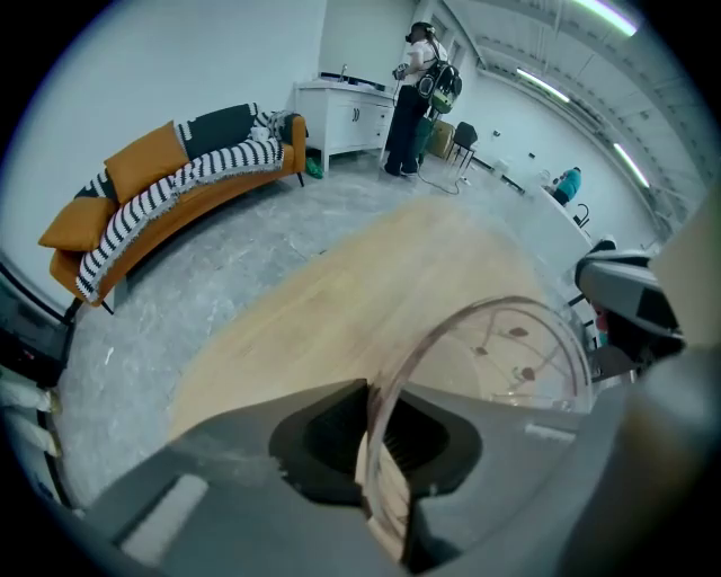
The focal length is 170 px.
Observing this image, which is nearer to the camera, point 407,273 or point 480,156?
point 407,273

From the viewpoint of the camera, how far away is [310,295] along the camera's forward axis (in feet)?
0.851

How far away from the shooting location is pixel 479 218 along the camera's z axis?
49.7 cm

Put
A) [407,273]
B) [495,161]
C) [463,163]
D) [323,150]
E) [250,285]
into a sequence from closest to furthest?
[407,273] < [250,285] < [323,150] < [463,163] < [495,161]

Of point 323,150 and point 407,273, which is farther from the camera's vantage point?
point 323,150

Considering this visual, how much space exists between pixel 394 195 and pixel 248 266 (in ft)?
4.058

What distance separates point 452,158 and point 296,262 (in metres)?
3.591

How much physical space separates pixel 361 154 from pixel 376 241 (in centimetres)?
211.6

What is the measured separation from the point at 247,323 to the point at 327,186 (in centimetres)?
135.9

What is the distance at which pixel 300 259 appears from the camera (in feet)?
2.724

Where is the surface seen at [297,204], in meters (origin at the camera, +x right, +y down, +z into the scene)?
(-0.448, -0.609, 1.052)

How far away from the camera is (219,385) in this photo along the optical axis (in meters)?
0.172

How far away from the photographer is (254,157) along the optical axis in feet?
2.341

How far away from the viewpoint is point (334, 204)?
43.67 inches

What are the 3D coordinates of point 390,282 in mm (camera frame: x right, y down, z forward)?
(48, -19, 297)

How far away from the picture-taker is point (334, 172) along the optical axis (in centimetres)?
137.1

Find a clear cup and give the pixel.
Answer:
(530, 344)

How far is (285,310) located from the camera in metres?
0.241
